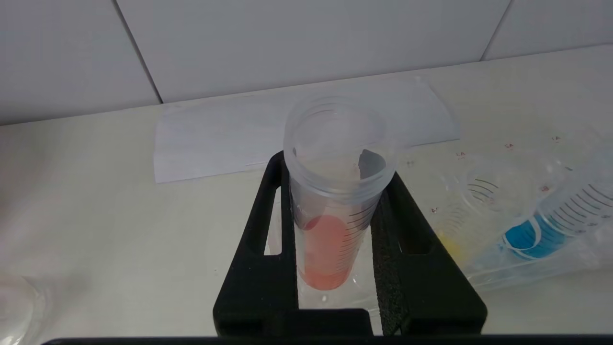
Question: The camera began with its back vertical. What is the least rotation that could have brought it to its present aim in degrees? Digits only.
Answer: 54

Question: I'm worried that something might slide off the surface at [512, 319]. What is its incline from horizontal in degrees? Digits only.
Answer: 0

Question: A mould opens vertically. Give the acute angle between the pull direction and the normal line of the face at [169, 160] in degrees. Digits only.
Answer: 8

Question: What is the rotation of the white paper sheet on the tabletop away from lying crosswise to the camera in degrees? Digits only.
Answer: 11

